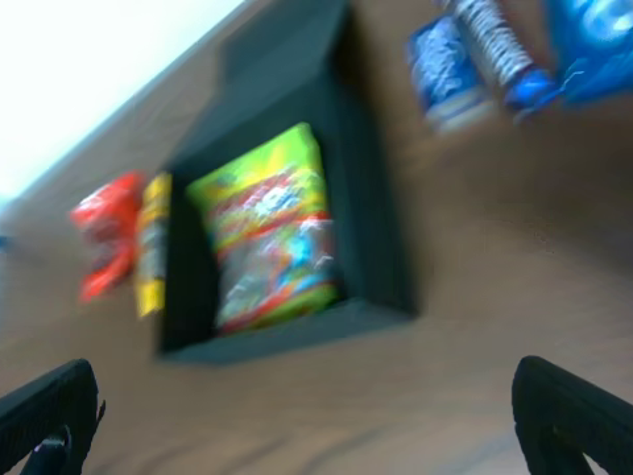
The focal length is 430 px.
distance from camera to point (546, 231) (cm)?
26.4 cm
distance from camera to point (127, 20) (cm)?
57.3 cm
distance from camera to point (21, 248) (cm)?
78.0 cm
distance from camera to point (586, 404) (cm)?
7.4 cm
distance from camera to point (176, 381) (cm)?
42.5 cm
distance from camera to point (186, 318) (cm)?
37.4 cm
